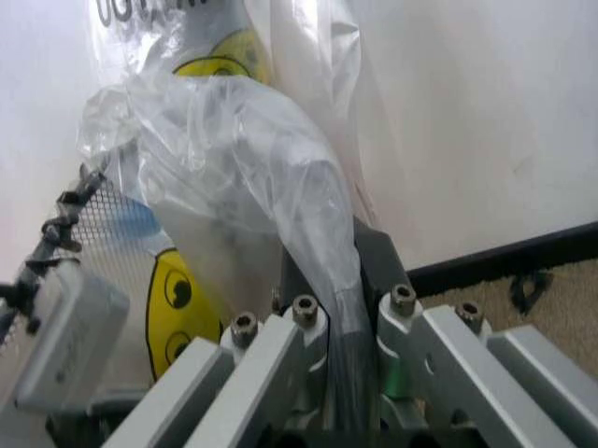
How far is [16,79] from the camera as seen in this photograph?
420 mm

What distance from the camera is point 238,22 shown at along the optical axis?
0.332 meters

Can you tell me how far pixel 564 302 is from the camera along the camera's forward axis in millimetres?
447

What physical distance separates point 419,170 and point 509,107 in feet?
0.401

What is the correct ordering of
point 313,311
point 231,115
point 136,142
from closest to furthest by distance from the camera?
point 313,311 → point 231,115 → point 136,142

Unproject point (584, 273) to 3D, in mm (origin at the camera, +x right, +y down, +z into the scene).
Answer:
(446, 54, 462)

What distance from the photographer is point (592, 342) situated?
40.5cm

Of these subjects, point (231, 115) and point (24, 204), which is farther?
point (24, 204)

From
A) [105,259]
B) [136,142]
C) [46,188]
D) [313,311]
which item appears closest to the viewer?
[313,311]

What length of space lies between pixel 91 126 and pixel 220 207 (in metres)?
0.087

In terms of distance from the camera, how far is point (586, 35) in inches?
13.62

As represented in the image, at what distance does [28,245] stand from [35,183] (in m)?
0.125

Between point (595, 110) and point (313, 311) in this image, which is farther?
point (595, 110)

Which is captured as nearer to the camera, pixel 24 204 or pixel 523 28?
pixel 523 28

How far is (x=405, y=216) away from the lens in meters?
0.467

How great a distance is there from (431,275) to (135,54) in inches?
19.39

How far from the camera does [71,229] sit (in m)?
0.180

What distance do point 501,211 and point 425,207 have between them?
11.3 cm

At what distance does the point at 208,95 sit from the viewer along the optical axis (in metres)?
0.125

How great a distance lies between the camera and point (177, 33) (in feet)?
1.091

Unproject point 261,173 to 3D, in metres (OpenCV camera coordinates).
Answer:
(-0.012, -0.014, 0.105)

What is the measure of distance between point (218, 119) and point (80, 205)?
0.116 m

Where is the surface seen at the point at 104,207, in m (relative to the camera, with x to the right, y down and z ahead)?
(-0.111, -0.008, 0.175)
